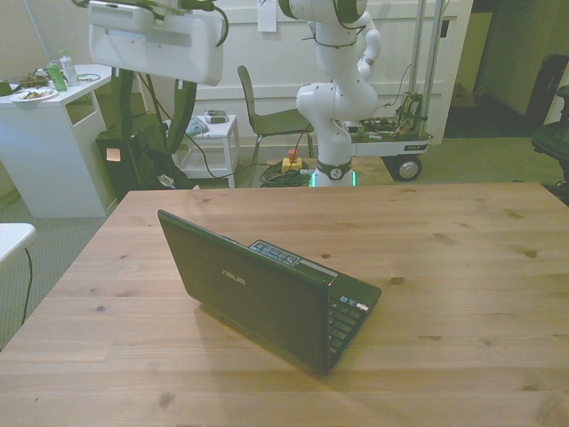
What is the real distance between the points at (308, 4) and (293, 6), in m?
0.043
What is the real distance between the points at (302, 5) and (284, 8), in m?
0.057
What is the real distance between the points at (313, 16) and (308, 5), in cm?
3.0
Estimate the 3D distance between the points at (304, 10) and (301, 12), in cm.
1.1
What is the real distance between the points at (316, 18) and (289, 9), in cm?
6.8
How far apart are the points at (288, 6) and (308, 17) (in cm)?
5.4
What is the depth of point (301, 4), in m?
0.798
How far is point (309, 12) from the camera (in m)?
0.807
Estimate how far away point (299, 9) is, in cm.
81.3
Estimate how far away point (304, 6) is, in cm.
79.8
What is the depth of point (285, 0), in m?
0.811
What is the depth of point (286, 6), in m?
0.823
